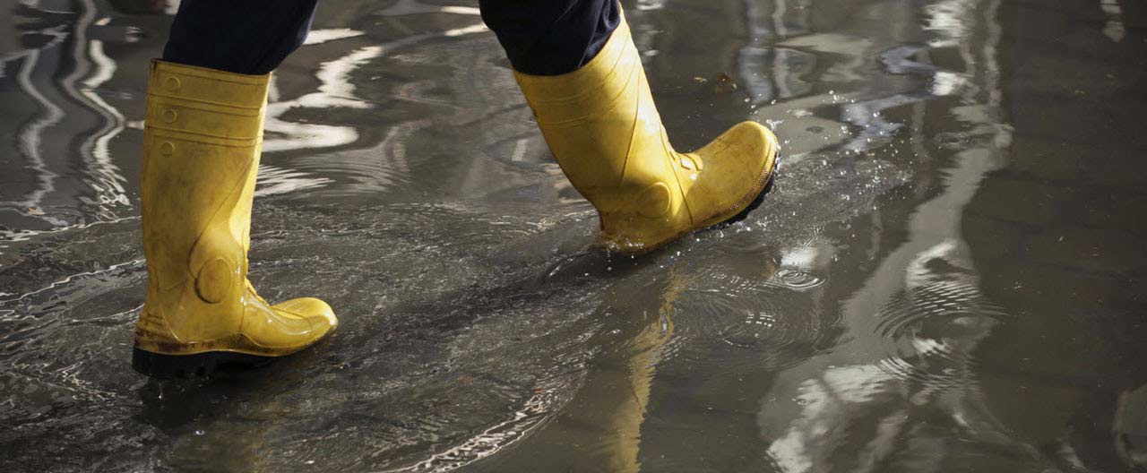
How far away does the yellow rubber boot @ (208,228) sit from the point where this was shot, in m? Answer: 2.09m
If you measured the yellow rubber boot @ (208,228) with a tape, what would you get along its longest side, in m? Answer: 0.36m
